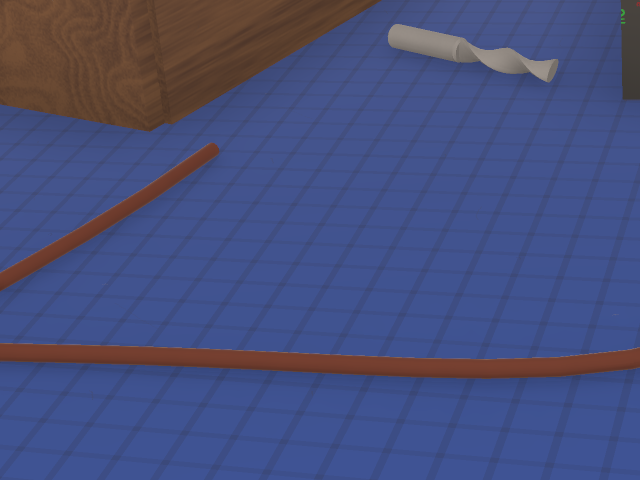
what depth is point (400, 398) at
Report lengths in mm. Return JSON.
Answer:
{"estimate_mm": 424}
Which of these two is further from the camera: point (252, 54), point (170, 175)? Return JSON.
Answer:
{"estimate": "point (252, 54)"}
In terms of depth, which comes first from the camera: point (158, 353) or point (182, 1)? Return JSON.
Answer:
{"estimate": "point (158, 353)"}
